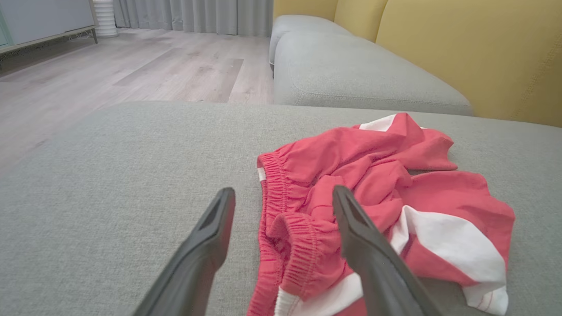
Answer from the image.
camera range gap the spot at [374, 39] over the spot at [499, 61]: 96.3 cm
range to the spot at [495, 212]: 21.1 cm
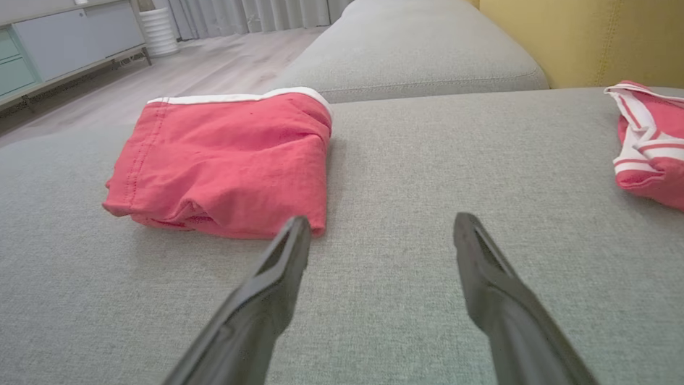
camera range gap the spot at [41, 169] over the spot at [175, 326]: 21.7 cm
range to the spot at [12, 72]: 204.6 cm
